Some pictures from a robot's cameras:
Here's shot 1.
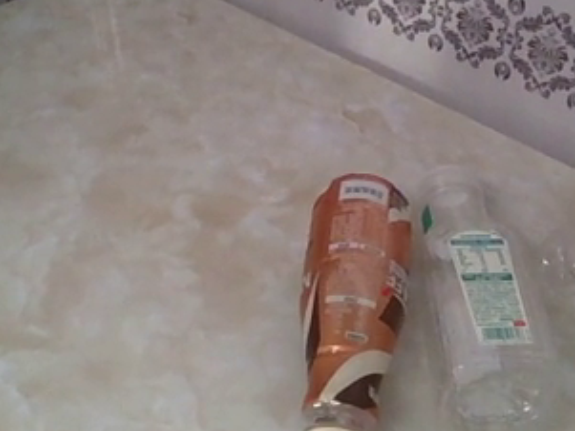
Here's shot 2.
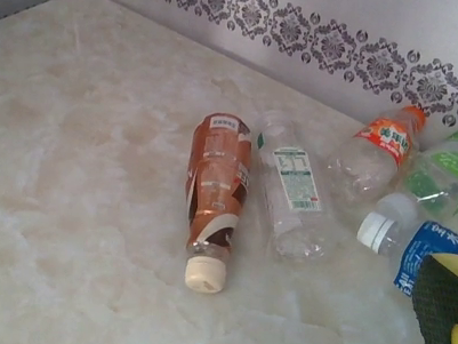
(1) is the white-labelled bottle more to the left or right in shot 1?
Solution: right
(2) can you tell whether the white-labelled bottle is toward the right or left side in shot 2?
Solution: right
